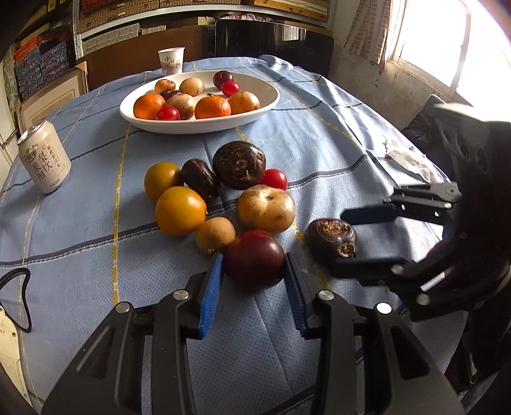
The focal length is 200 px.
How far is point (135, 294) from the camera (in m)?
0.115
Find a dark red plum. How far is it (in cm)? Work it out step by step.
Pixel: (254, 255)
Opposite edges: (223, 261), (284, 259)
Size in the image = √((284 − 223)² + (261 − 259)²) = 61 px
Physical size ≈ 3.6 cm
Depth = focal length × physical size / size in the image = 200 × 3.6 / 61 = 11.8 cm
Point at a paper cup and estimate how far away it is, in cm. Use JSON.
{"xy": [171, 61], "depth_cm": 36.5}
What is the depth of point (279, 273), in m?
0.111
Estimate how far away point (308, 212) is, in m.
0.175
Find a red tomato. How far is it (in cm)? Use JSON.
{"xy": [275, 179], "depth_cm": 16.9}
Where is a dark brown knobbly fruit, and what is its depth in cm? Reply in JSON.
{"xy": [331, 239], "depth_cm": 13.5}
